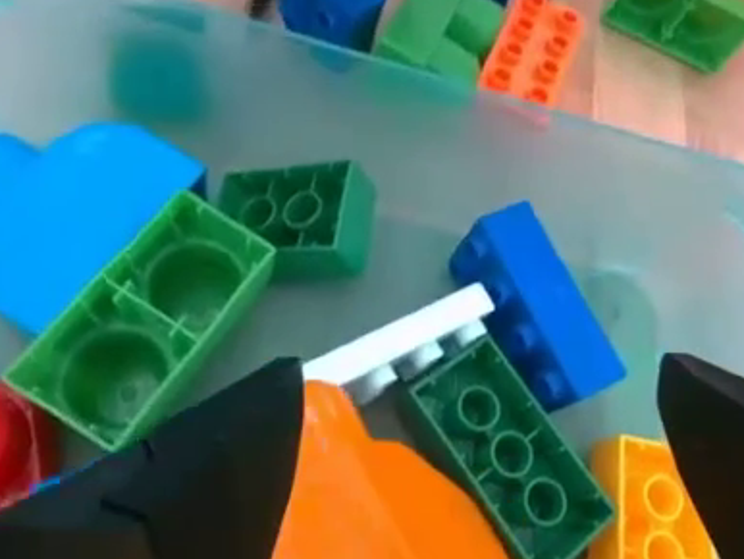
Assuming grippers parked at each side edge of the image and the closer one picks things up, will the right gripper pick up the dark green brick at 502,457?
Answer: yes
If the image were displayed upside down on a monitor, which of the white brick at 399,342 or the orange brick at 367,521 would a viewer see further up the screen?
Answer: the orange brick
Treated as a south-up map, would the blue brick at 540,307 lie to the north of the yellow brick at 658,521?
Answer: no
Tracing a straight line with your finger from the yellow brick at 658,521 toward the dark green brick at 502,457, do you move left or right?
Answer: left
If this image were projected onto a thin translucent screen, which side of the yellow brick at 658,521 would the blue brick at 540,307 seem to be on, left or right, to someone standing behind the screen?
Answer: right
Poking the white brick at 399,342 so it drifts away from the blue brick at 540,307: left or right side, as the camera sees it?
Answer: right
